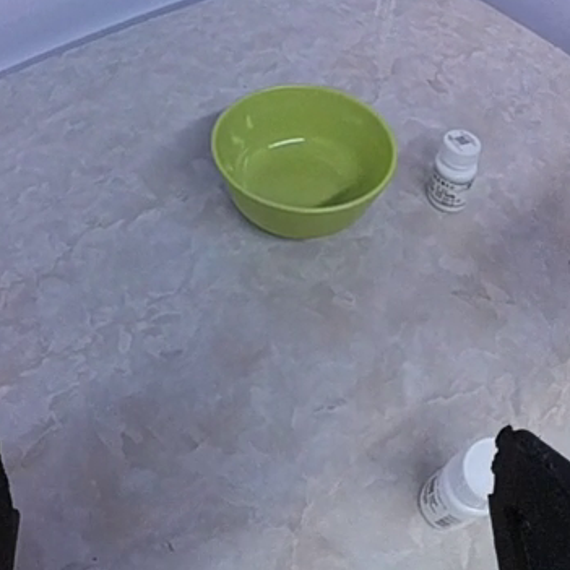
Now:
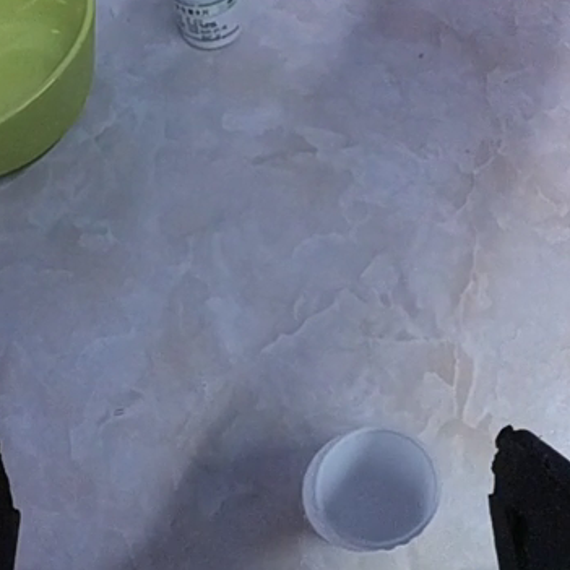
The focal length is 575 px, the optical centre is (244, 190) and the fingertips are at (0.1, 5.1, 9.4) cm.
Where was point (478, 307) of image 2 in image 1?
[554, 423]
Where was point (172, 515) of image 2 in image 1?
[341, 479]
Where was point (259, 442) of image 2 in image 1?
[407, 453]
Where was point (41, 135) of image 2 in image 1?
[329, 228]
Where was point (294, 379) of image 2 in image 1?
[439, 424]
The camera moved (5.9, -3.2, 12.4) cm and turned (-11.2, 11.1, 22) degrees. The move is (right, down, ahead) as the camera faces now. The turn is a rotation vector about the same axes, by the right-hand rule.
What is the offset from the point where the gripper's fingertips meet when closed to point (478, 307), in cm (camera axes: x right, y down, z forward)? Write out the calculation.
In image 1: (554, 423)
Lens distortion: too large to triangulate
Depth ≈ 18.9 cm
Right of the camera ≈ 8.3 cm
Down from the camera ≈ 4.1 cm
From the fingertips = (right, down, depth) − fingertips = (8.3, 4.1, 18.9) − (0.1, 5.1, 9.4) = (8.2, -1.0, 9.5) cm
If I closed now, would that point be between the fingertips? no
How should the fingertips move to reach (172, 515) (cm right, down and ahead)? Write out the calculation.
In image 1: (341, 479)
Lens distortion: large, but it mostly cancels out here
Without the rotation = (341, 479) rotated by (11.2, -11.1, -22) degrees = (300, 315)
Shift in y = 315 − 515 = -200 px
Pixels from centre = 315 − 190 = 125 px
Depth = (focal length × move down − pixels from centre × move ahead) ÷ shift = (575 × (-3.2) − 125 × 12.4) ÷ (-200) = (-1840 − 1550) ÷ (-200) = -3390 ÷ (-200) = 16.9 cm
Right of the camera ≈ -2.4 cm
Down from the camera ≈ 10.8 cm
From the fingertips = (right, down, depth) − fingertips = (-2.4, 10.8, 16.9) − (0.1, 5.1, 9.4) = (-2.5, 5.7, 7.5) cm
If I closed now, would that point be between the fingertips? no
